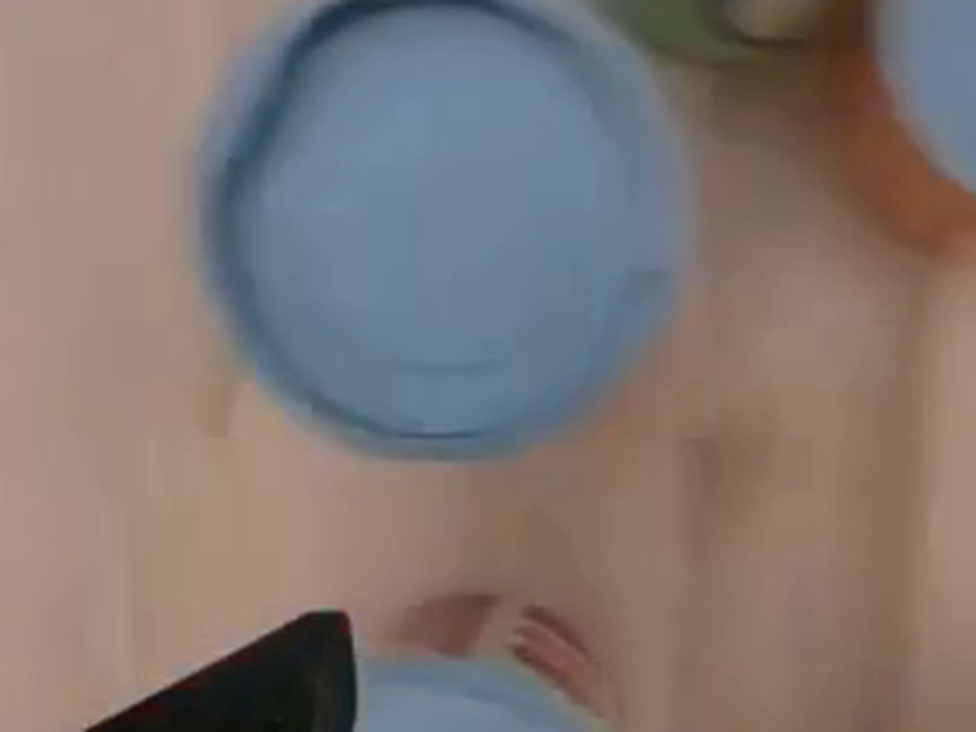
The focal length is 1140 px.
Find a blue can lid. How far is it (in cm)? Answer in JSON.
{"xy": [442, 148], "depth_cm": 14.8}
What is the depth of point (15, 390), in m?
0.223
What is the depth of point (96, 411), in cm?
22.3
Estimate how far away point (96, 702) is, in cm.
22.7
